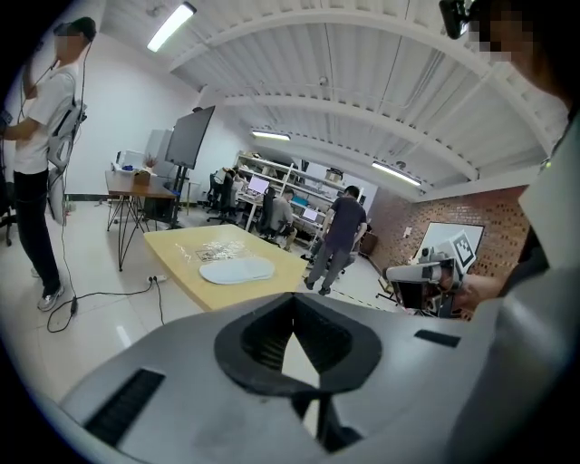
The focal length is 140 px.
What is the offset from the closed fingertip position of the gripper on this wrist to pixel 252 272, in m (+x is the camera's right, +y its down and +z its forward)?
(-0.160, 0.123, 0.392)

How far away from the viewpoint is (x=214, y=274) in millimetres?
402

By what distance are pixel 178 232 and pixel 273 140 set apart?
15.950ft

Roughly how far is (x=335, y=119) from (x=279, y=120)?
5.445 ft

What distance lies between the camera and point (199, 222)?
2616 millimetres

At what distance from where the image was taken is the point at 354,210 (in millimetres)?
1651

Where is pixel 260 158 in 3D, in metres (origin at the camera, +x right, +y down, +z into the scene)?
(-1.035, -2.285, 4.211)

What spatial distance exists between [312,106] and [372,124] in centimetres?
111.7

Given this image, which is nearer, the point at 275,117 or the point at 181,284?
the point at 181,284

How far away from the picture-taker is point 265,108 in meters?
2.75

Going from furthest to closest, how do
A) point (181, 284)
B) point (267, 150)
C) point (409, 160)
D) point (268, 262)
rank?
1. point (267, 150)
2. point (409, 160)
3. point (268, 262)
4. point (181, 284)

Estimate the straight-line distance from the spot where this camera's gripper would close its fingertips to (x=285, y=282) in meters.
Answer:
0.48

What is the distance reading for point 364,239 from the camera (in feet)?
18.45

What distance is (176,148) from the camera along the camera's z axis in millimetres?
1454

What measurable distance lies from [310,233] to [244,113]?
4.07m

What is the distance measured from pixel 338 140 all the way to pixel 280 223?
2.74 metres

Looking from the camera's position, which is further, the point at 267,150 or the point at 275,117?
the point at 267,150

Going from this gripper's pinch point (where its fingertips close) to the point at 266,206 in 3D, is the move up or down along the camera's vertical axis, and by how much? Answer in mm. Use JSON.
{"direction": "up", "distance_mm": 426}

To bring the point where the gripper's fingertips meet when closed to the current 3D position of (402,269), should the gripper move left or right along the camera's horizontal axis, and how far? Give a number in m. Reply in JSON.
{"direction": "right", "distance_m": 0.177}

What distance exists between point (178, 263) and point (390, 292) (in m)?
3.78

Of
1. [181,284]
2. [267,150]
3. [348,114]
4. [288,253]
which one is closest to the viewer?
[181,284]

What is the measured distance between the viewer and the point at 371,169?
3540 mm

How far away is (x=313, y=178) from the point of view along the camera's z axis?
145.72 inches

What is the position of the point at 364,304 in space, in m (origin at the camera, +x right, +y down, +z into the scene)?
(1.251, 1.328, 2.002)

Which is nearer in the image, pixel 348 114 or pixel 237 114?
pixel 348 114

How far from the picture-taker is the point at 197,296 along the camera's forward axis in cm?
30.7

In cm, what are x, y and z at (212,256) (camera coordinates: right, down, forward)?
(-32.6, 12.4, 51.0)
